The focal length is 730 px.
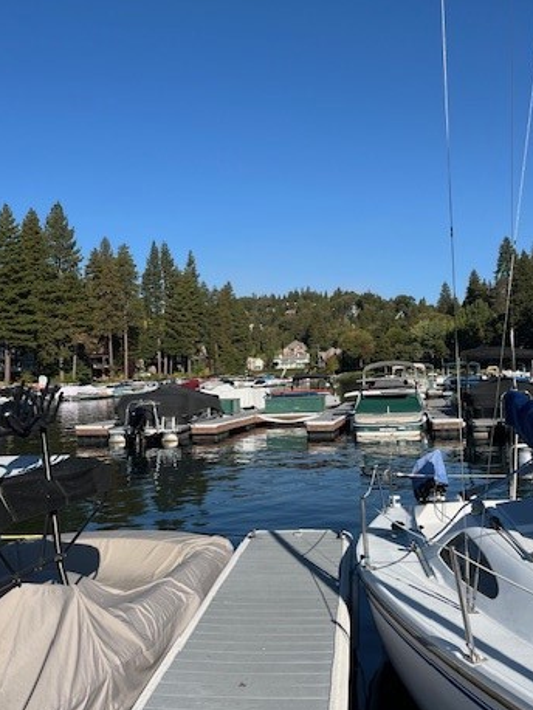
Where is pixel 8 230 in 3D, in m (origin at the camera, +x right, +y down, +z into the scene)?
(-27.45, -13.23, 77.03)

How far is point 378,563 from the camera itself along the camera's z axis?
323 inches

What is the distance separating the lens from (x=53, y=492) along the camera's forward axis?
6699 millimetres

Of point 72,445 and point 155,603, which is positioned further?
point 72,445

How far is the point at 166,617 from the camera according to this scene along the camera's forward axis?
768 cm

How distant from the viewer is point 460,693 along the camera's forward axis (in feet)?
18.0

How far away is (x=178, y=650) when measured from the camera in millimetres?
7139

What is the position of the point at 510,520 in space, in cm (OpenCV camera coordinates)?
(240, 163, 726)

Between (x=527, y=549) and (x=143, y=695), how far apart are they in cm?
358

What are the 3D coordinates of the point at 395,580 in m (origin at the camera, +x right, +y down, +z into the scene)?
(1.33, 2.32, 7.51)

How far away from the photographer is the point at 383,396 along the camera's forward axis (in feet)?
123

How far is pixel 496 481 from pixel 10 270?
74.5 metres

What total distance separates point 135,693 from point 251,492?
16.4 metres

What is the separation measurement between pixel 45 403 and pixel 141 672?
2779 mm

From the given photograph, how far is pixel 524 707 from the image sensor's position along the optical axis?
468 cm

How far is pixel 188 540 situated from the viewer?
10.7 meters

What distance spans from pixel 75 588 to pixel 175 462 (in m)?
24.6

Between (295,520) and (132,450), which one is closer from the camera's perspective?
(295,520)

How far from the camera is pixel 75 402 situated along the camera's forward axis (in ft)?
232

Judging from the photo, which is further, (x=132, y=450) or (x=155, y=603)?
(x=132, y=450)

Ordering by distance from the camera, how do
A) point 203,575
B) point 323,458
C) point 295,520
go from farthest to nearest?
1. point 323,458
2. point 295,520
3. point 203,575

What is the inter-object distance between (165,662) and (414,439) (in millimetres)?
29430

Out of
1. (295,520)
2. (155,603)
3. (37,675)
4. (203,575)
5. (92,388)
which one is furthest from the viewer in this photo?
(92,388)
